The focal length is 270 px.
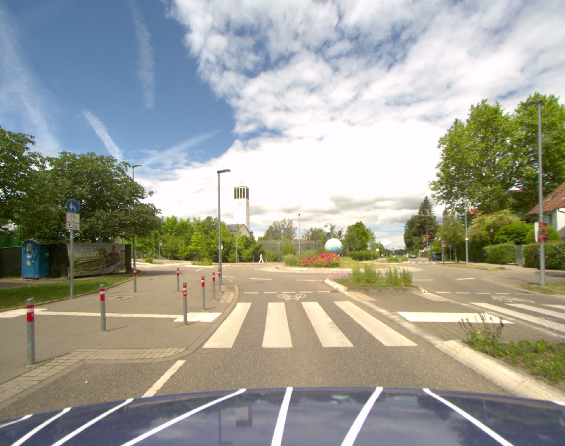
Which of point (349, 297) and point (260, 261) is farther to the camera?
point (260, 261)

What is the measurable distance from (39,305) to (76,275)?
7502mm

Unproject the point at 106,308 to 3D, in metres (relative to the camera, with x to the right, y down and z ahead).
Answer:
(-5.23, 2.57, 7.83)

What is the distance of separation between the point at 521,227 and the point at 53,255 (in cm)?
4144

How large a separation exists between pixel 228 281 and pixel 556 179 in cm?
4473

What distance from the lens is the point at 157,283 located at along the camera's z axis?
44.0ft

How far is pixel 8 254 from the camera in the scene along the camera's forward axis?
53.5 feet

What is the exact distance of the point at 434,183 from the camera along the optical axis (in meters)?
45.5

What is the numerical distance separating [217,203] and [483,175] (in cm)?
4711

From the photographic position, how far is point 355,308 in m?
7.40

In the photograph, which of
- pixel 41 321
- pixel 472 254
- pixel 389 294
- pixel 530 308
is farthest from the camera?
pixel 472 254

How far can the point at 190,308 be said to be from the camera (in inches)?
308

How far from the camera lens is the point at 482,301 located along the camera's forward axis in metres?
8.36

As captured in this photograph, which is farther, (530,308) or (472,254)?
(472,254)

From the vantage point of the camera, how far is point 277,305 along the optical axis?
27.1ft

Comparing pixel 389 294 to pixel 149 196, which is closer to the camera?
pixel 389 294

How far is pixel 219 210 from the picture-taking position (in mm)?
11845

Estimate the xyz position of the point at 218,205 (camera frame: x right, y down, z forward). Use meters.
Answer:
(-2.77, -0.69, 11.81)

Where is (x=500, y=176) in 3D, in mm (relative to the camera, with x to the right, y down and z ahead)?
(30122, -6270, 36967)

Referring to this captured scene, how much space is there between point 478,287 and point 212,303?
11.8 meters

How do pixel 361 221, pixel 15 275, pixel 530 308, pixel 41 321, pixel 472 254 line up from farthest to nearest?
pixel 361 221
pixel 472 254
pixel 15 275
pixel 530 308
pixel 41 321

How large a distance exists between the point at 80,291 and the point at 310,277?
11.8 m

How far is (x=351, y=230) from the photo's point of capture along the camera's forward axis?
55.1 m
